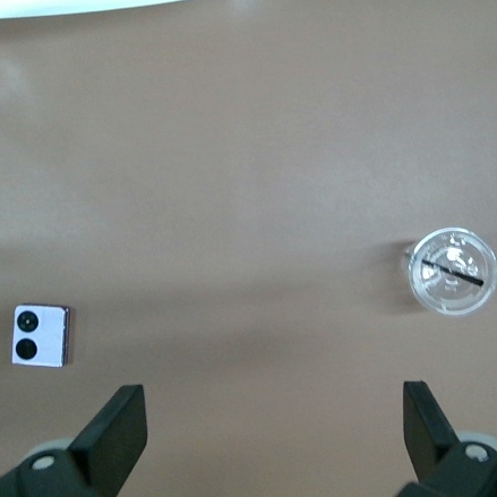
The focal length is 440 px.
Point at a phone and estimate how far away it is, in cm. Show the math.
Pixel: (41, 334)
Opposite edges: (38, 366), (42, 304)
Span in pixels = √((42 − 38)² + (366 − 304)²) = 62 px
Actual span ≈ 9.0 cm
Distance = focal length × actual span / span in pixels = 440 × 9.0 / 62 = 63.9 cm
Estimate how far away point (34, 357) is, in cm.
62.5
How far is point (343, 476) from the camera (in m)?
0.626
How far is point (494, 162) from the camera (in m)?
0.621
